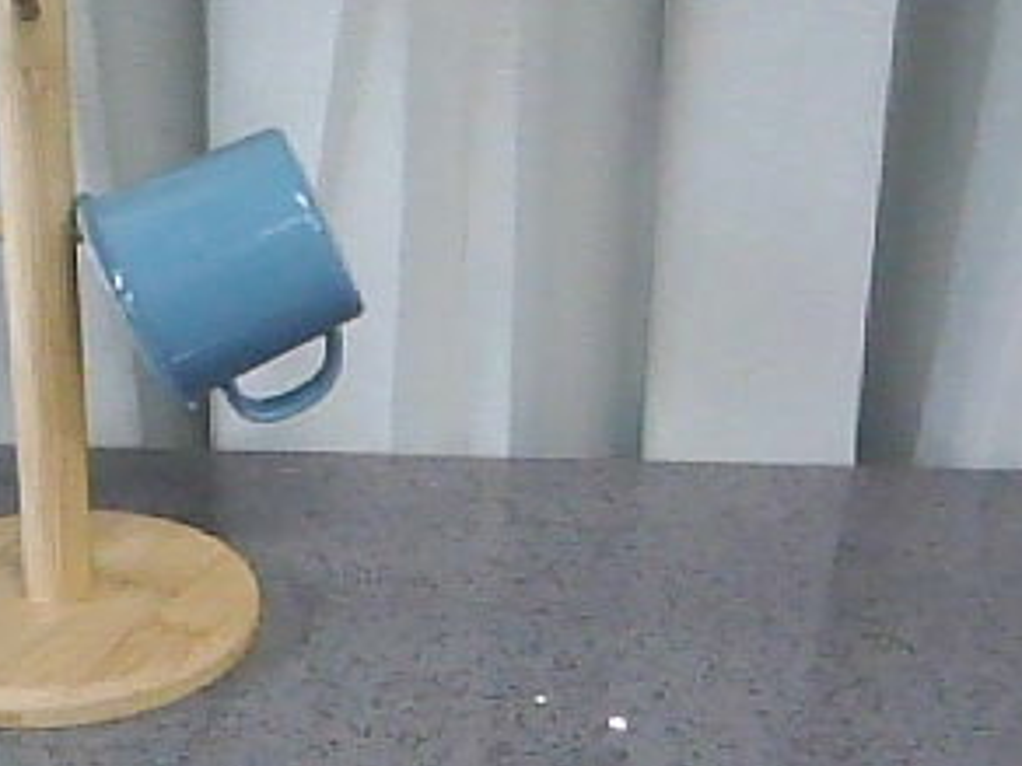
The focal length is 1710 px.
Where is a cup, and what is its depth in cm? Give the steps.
Pixel: (218, 260)
Edge pixels: (134, 331), (332, 243)
Size in pixels = √((332 − 134)² + (331 − 243)²) = 217 px
Physical size ≈ 6.5 cm
Depth = focal length × physical size ÷ size in pixels = 1710 × 6.5 ÷ 217 = 51.2 cm
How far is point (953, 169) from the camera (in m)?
0.723
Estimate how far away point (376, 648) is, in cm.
59.1
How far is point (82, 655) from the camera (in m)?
0.550
